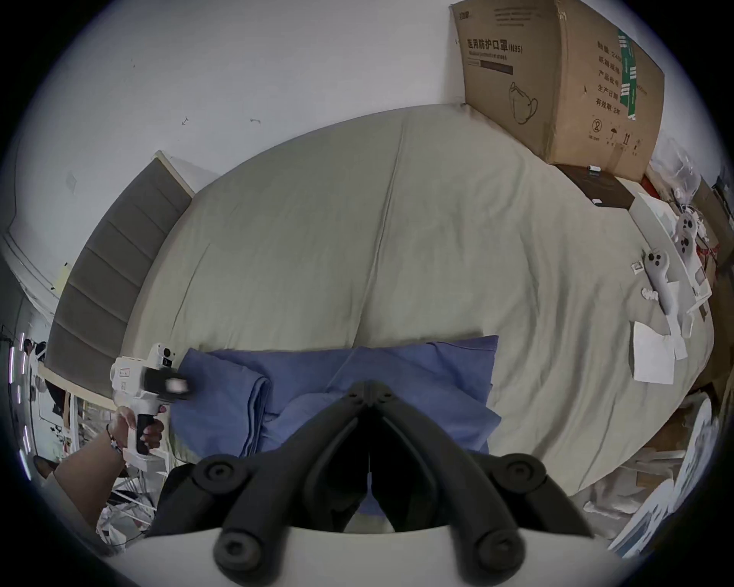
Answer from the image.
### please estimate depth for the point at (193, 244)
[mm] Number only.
540

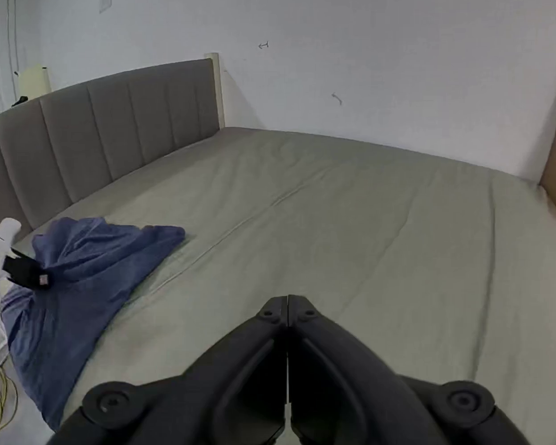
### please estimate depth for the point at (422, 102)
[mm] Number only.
759

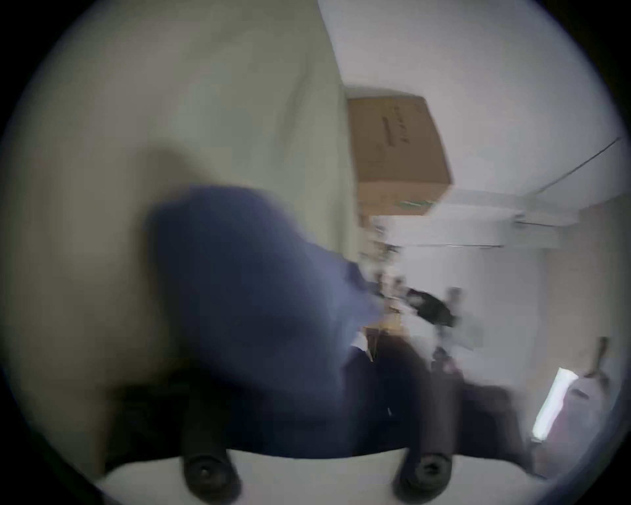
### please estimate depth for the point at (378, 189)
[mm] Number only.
850

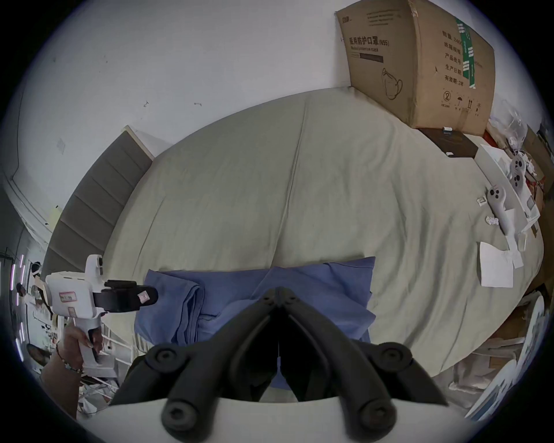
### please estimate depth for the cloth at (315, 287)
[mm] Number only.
207

